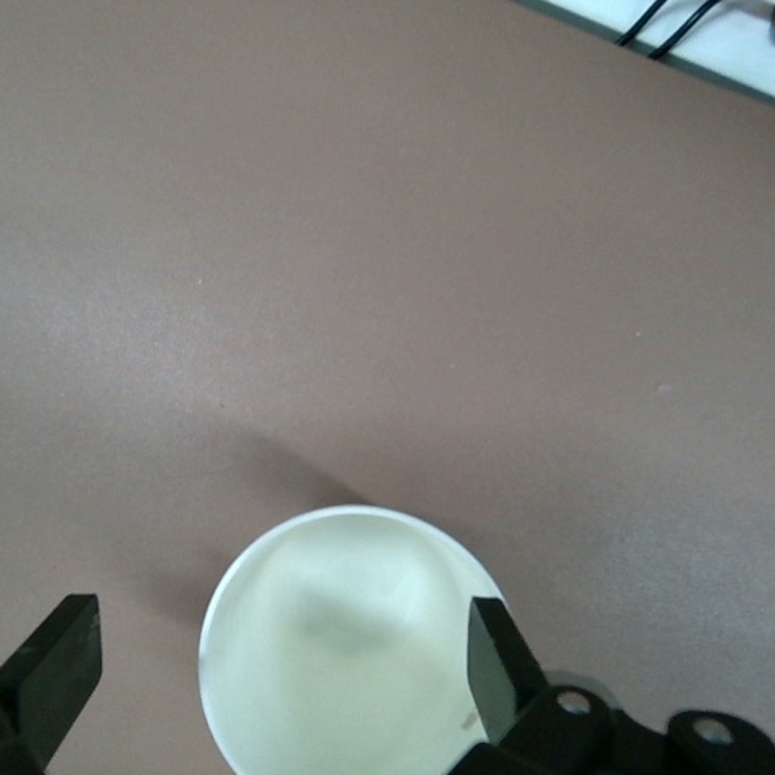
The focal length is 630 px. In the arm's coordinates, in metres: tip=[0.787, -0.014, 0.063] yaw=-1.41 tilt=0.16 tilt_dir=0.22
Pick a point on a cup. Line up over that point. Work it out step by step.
Cup: at (335, 638)
Where the gripper would land: (297, 578)
Gap right in the image: about 0.013 m
Gap up in the image: about -0.021 m
Image right, in the arm's axes = (cos(yaw), sin(yaw)) = (cos(-1.41), sin(-1.41)) = (0.160, -0.987)
Image up, in the arm's axes = (-sin(yaw), cos(yaw)) = (0.987, 0.160)
Move = gap right * image right + gap up * image up = 0.013 * (0.160, -0.987) + (-0.021) * (0.987, 0.160) = (-0.019, -0.016) m
Target = tip + move = (0.787, -0.014) + (-0.019, -0.016) = (0.768, -0.030) m
Length of the move = sqrt((-0.019)^2 + (-0.016)^2) = 0.025 m
Lined up before moving (within 0.02 m)? 0.025 >= 0.02, so no
